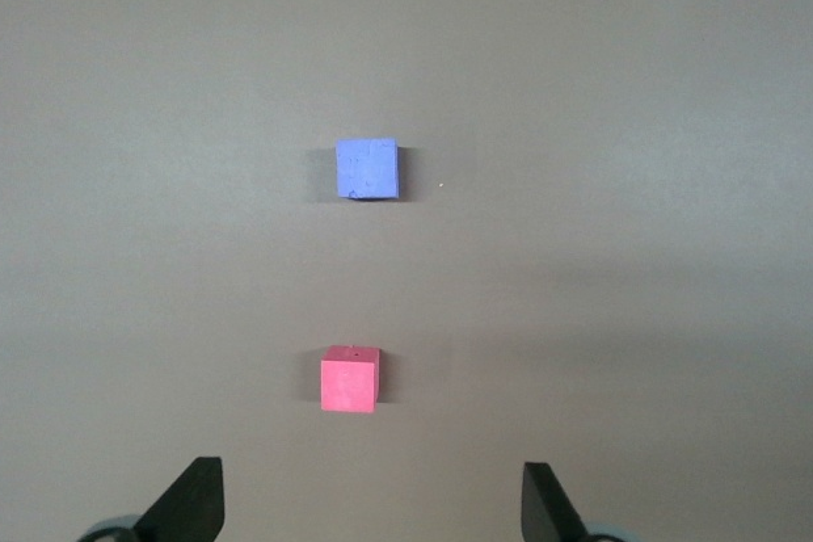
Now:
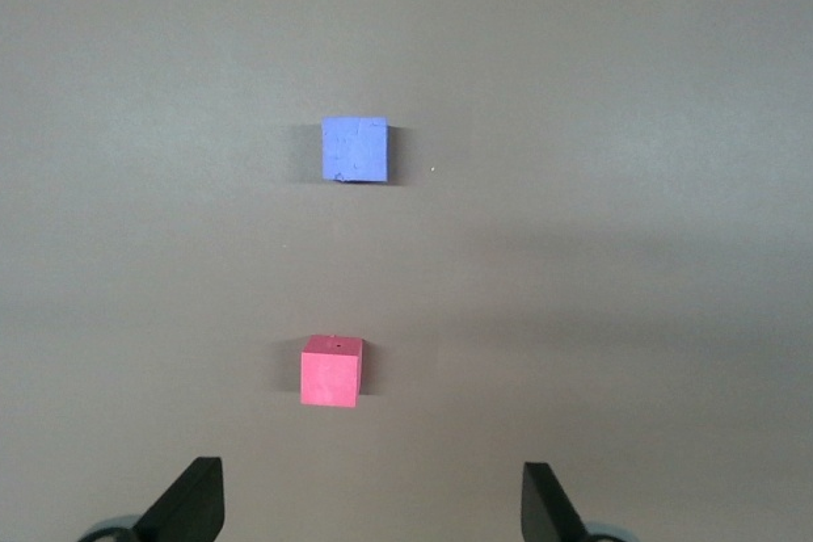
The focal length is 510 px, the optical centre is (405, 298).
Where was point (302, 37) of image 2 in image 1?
[316, 69]
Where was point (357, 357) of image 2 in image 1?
[374, 364]
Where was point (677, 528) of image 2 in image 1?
[699, 534]
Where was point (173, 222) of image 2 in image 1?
[201, 242]
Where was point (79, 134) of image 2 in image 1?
[117, 165]
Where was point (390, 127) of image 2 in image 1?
[399, 148]
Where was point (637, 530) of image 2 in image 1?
[659, 537]
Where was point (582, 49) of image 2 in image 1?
[578, 67]
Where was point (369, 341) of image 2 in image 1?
[385, 351]
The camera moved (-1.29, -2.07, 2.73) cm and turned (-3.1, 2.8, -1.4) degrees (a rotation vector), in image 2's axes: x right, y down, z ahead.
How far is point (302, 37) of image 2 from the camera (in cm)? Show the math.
In image 1: (316, 69)
Lens distortion: small
Corrected for the turn = (316, 69) rotated by (3.1, -2.8, 1.4) degrees = (294, 30)
Parallax in x = 294 - 302 = -8 px, too small to triangulate
Estimated depth ≈ 51.7 cm
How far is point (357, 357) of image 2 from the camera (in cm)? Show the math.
In image 1: (374, 364)
Lens distortion: small
Corrected for the turn = (374, 364) rotated by (3.1, -2.8, 1.4) degrees = (348, 335)
Parallax in y = 335 - 357 = -22 px
Pixels from centre = 335 - 298 = 37 px
Depth = (focal length * move down - pixels from centre * move ahead) / parallax = (510 * (-2.07) - 37 * 2.73) / (-22) = (-1055.7 - 101.01) / (-22) = -1156.71 / (-22) = 52.6 cm
